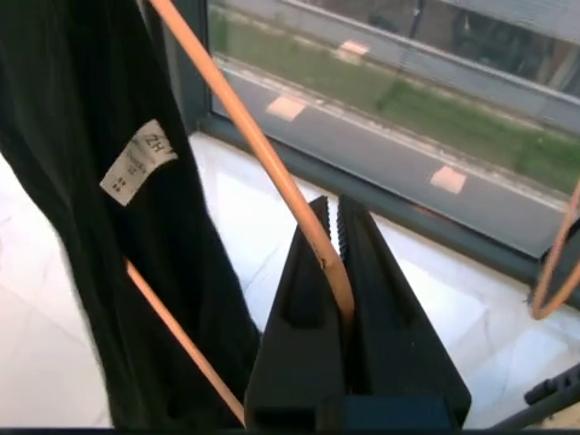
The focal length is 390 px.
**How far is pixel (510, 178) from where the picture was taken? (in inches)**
approximately 50.4 inches

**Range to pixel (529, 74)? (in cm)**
approximately 106.2 centimeters

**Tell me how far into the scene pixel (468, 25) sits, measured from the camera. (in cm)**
approximately 105.7 centimeters

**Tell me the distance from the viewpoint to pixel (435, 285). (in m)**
approximately 1.396 meters

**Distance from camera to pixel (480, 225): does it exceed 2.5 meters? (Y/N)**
N

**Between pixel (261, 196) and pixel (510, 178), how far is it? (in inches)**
approximately 35.1 inches

